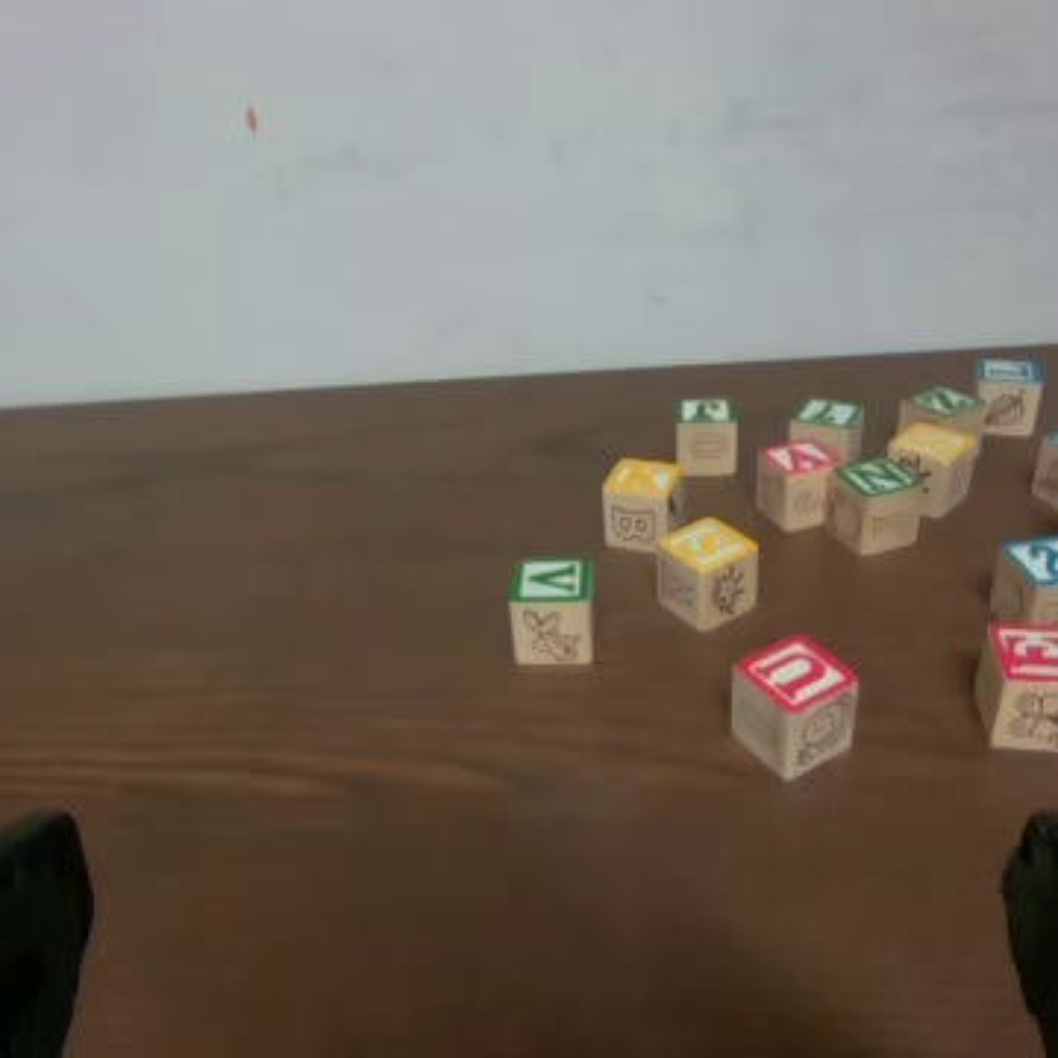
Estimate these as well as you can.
If the camera were level and pointing due south, would the bare-wood cube at column 797, row 686 be toward the east or west?
=> west
Seen from the camera, in which direction would pushing the bare-wood cube at column 797, row 686 sideways never bring it nearer to the green block at column 548, row 577: right or left?
=> right
